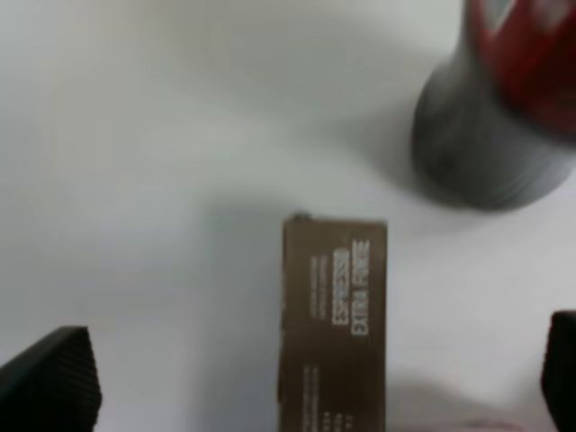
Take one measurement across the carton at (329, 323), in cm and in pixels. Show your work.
Real size ≈ 2.8 cm
Opposite edges: (281, 323), (384, 324)
Size in the image = √((384 - 281)² + (324 - 323)²) = 103 px
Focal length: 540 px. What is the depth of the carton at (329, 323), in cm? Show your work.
Depth = focal length × real size / size in the image = 540 × 2.8 / 103 = 14.7 cm
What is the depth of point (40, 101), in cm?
22.7
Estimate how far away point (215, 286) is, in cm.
21.8
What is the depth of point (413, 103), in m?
0.218
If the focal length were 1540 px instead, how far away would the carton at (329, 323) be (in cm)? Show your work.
Depth = focal length × real size / size in the image = 1540 × 2.8 / 103 = 41.9 cm
